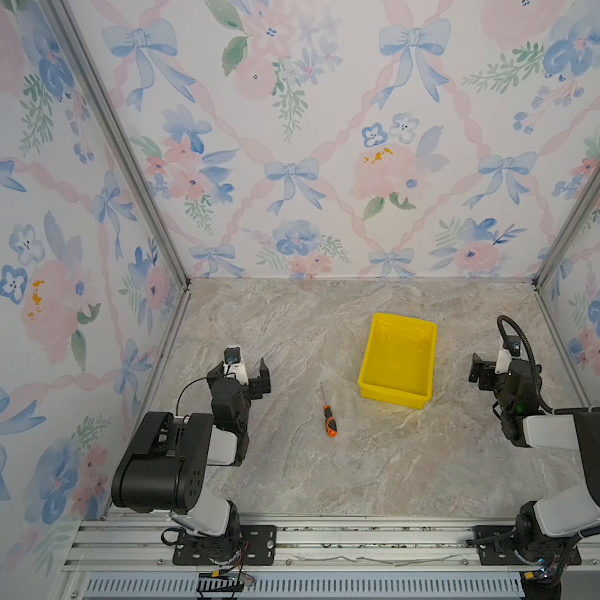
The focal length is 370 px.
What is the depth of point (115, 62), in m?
0.777
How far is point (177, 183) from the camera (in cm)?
99.3
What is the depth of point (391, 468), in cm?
85.9
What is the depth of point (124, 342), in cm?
94.5
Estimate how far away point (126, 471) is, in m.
0.460
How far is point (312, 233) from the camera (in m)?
1.123
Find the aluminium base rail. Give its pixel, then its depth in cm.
(319, 557), 74.8 cm
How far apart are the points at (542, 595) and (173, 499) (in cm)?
71.9
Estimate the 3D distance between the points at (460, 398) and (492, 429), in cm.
10.4
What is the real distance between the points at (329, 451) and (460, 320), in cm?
54.9
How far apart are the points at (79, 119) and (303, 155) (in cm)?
48.1
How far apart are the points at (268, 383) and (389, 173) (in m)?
0.619
